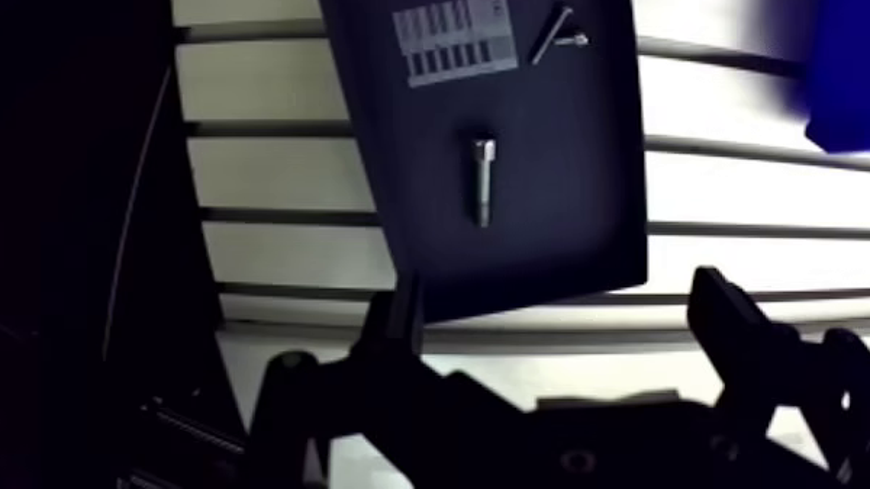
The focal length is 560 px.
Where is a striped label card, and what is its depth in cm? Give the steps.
Pixel: (456, 39)
Edges: (401, 50), (512, 29)
Size in pixels = √((512 - 401)² + (50 - 29)²) = 113 px
True size ≈ 5.1 cm
Depth = focal length × true size / size in pixels = 560 × 5.1 / 113 = 25.3 cm
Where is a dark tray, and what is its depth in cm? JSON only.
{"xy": [574, 190], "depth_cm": 27.9}
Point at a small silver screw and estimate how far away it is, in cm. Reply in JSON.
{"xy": [573, 41], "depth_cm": 23.5}
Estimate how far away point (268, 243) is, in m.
0.297
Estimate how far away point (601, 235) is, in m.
0.291
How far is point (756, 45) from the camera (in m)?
0.246
